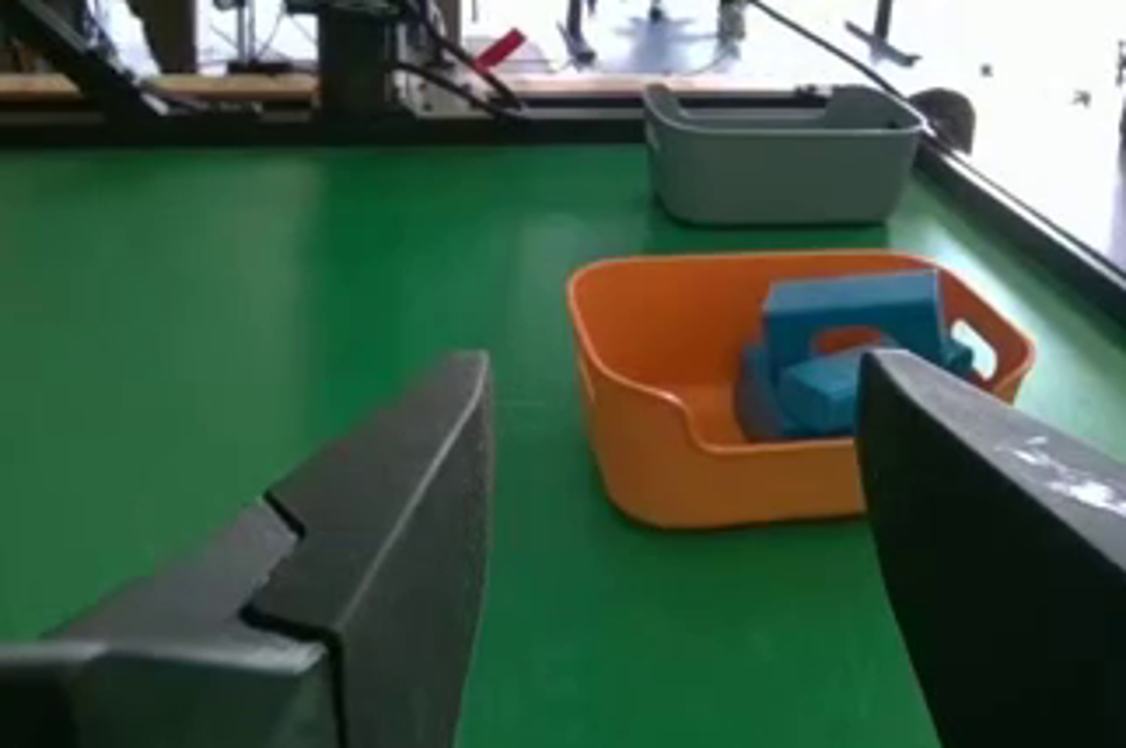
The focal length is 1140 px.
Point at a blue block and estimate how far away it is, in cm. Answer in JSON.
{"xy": [893, 302], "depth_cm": 38.6}
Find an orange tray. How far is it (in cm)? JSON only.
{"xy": [666, 312], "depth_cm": 44.0}
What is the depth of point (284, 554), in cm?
6.7
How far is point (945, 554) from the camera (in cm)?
8.9
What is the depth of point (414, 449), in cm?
8.3
